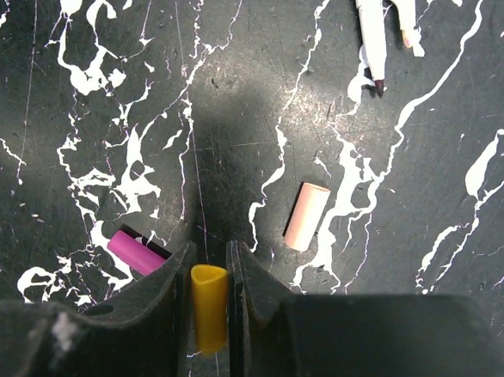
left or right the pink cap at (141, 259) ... left
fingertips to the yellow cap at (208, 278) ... 3 cm
